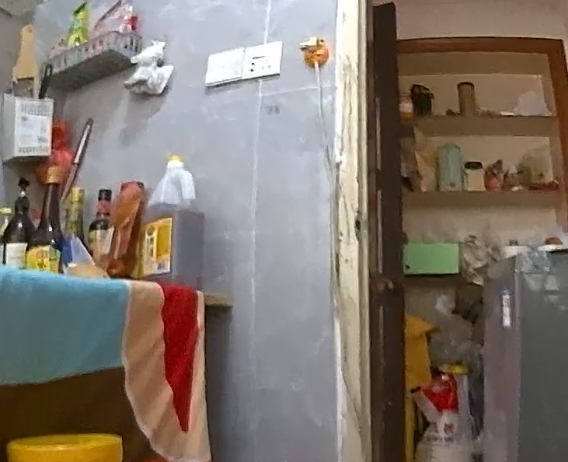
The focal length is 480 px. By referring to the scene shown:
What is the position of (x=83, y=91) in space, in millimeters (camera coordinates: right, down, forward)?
(-551, -400, 1189)

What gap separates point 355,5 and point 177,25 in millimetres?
439

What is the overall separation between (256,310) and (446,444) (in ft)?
3.515

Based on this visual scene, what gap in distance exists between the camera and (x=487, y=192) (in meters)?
2.021

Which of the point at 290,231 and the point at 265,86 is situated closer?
the point at 290,231

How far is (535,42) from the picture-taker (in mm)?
2031

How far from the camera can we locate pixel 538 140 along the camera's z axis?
6.792ft

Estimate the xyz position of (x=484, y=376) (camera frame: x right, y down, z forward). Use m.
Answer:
(0.722, 0.515, 1.560)

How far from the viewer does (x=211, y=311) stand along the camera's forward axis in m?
0.932

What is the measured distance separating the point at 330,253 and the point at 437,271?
3.730 ft

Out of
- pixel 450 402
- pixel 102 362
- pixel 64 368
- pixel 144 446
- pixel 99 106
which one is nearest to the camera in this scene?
pixel 64 368

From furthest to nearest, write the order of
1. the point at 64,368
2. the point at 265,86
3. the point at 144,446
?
1. the point at 265,86
2. the point at 144,446
3. the point at 64,368

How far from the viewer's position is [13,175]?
3.317 feet

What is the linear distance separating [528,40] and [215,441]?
2.245m

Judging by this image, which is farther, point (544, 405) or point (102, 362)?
point (544, 405)

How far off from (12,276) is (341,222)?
1.978 feet

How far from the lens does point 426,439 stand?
1.562 metres

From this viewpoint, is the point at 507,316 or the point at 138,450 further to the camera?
the point at 507,316

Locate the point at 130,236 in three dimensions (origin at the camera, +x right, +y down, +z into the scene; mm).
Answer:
(-287, -1, 863)

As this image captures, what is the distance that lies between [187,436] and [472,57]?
2182 millimetres

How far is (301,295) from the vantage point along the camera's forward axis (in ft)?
2.899

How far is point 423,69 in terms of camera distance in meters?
2.302

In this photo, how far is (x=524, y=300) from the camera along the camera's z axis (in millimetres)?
1074
